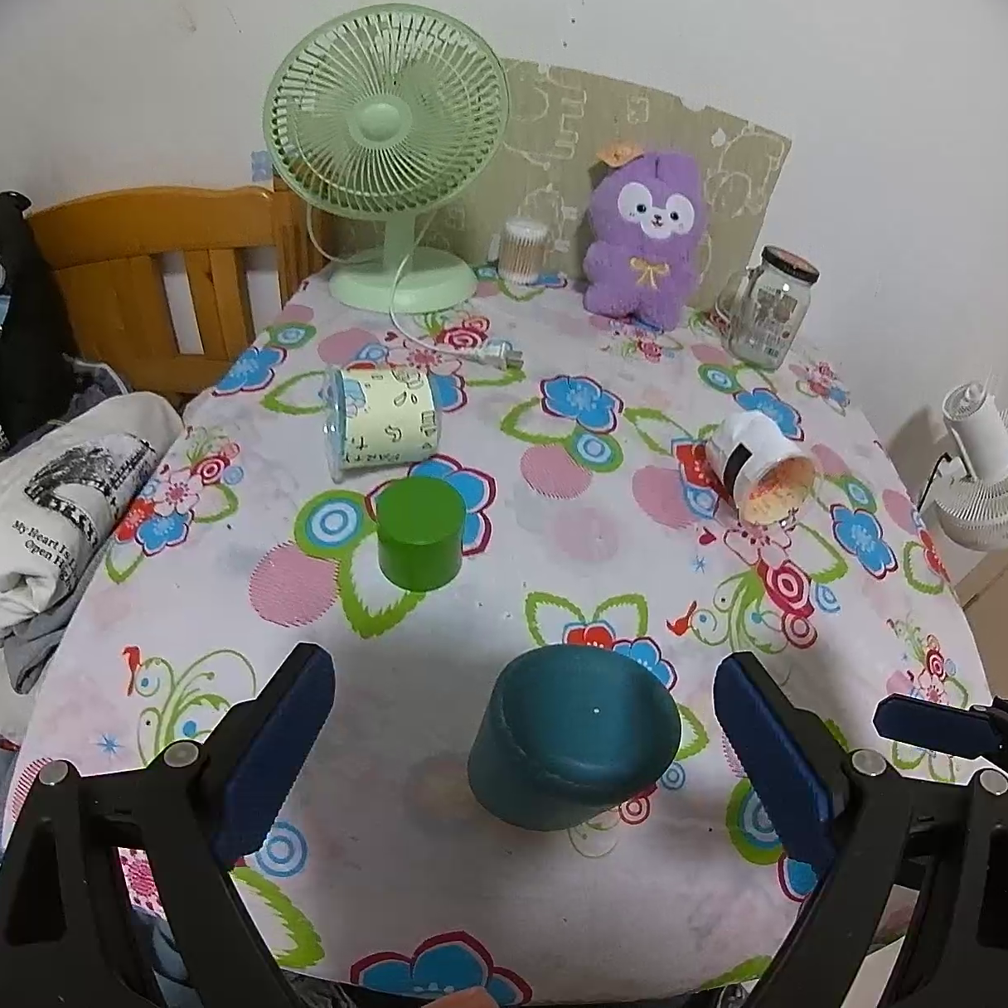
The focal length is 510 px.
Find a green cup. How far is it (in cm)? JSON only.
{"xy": [419, 535], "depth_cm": 26.4}
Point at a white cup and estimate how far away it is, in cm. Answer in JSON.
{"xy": [763, 468], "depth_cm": 32.6}
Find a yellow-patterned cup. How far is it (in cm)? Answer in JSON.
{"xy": [382, 424], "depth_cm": 30.9}
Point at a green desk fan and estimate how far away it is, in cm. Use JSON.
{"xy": [388, 145], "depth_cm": 33.6}
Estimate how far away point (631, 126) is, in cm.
47.8
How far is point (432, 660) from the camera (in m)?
0.265
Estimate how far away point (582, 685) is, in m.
0.154
